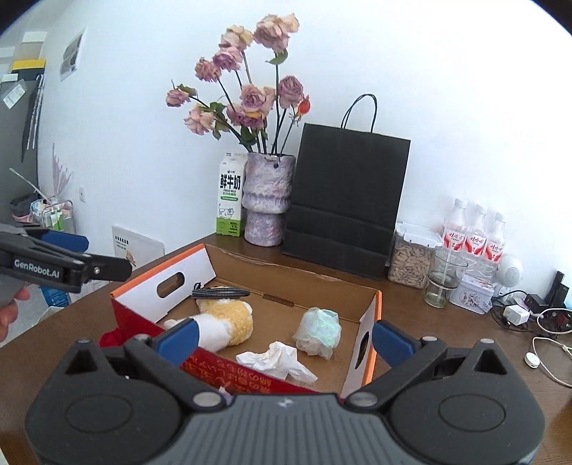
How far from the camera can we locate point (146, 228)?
1.037 m

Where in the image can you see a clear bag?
(320, 331)

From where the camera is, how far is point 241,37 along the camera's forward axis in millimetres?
430

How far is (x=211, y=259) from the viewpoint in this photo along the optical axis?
0.492m

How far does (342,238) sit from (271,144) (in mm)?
288

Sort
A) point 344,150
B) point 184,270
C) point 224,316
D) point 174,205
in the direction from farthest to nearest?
point 174,205 > point 344,150 > point 184,270 > point 224,316

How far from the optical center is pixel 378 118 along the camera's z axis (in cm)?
57.4

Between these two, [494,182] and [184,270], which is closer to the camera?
[184,270]

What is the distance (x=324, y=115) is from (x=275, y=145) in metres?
0.171

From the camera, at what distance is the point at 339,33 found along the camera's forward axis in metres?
0.517

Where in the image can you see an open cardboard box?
(368,343)

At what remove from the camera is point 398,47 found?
0.476 meters

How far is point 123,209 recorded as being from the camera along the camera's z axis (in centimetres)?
107.3

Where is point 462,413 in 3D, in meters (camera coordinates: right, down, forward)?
(0.040, 0.036, 0.043)

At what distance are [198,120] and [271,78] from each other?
0.923 ft

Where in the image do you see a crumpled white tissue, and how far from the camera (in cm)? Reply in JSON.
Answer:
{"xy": [275, 361], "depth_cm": 30.3}

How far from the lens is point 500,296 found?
1.714 feet

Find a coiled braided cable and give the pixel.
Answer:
(220, 293)

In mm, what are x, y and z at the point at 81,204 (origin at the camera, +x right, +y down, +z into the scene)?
(-1246, -327, 1238)

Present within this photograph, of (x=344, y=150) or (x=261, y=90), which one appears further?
(x=344, y=150)

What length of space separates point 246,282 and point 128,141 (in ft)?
3.117
